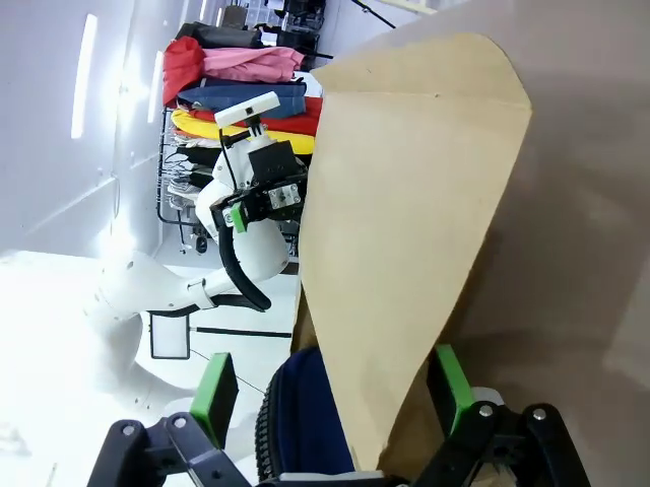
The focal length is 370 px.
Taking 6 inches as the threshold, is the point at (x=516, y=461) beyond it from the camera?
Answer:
nope
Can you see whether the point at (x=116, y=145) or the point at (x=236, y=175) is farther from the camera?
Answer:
the point at (x=116, y=145)
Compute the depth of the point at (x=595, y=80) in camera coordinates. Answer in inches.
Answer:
about 4.9 inches
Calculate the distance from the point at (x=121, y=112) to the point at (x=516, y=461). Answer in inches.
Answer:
about 174.4 inches
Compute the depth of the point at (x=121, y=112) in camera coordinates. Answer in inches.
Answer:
about 137.1 inches
